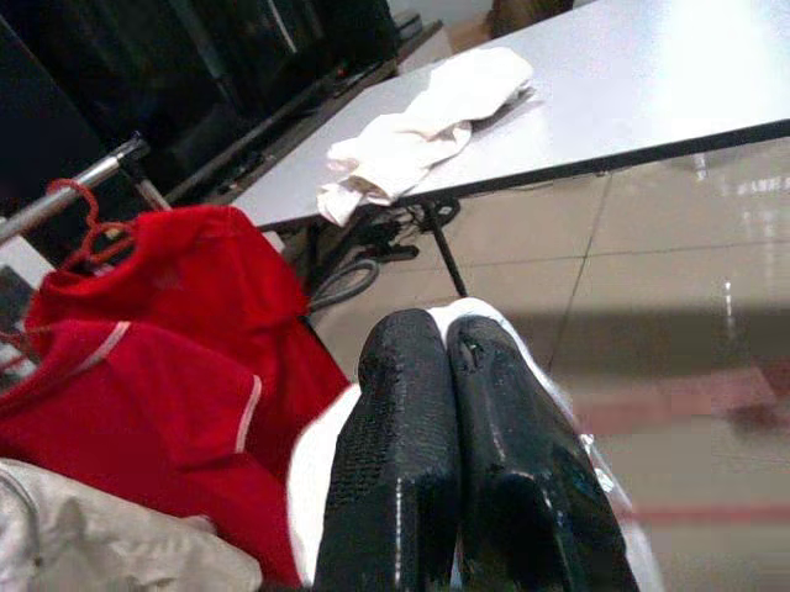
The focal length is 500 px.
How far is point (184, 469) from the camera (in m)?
0.636
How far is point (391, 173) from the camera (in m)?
0.619
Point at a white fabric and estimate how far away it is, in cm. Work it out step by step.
Location: (399, 147)
Edge pixels: (318, 207), (519, 56)
Apparent size = √((519 − 318)² + (207 − 56)²) = 251 px
Actual size ≈ 34.7 cm
Depth = focal length × actual size / apparent size = 500 × 34.7 / 251 = 69.1 cm
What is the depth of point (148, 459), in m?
0.621
